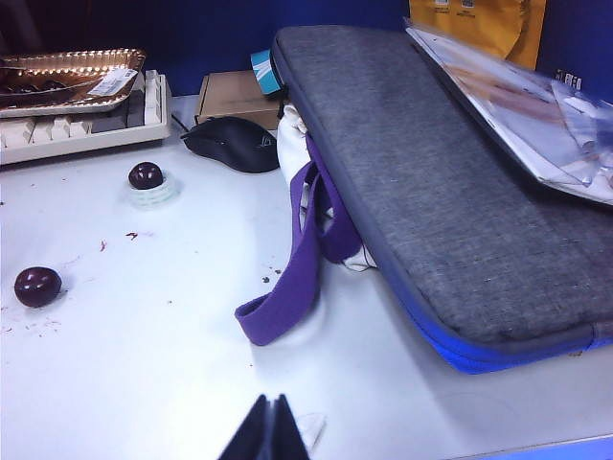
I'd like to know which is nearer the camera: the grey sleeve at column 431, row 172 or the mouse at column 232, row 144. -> The grey sleeve
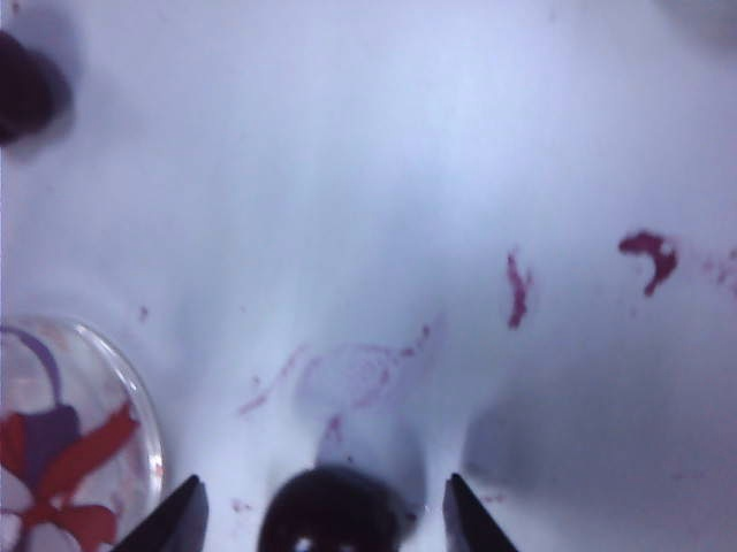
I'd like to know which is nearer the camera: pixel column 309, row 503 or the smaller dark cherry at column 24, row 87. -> Pixel column 309, row 503
